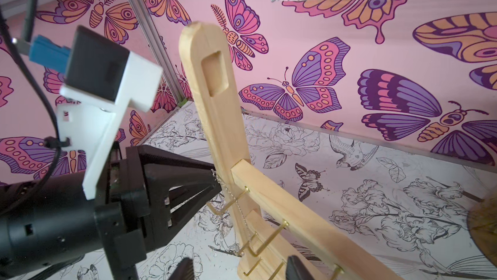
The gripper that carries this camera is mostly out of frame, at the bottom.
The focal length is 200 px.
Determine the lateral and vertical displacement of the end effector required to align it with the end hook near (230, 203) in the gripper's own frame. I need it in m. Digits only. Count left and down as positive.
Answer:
[0.010, 0.035]
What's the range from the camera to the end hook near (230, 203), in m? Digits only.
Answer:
0.189
